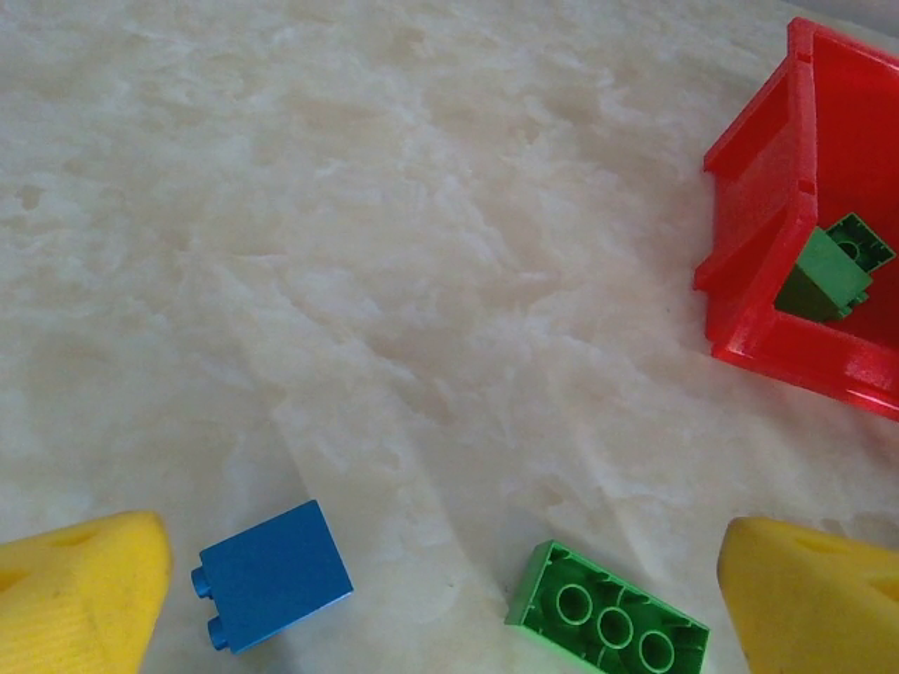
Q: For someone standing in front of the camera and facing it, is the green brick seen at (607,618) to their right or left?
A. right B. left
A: B. left
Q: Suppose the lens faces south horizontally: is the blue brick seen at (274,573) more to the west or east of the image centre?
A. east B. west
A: A. east
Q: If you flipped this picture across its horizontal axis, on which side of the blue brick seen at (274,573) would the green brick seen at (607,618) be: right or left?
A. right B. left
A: A. right
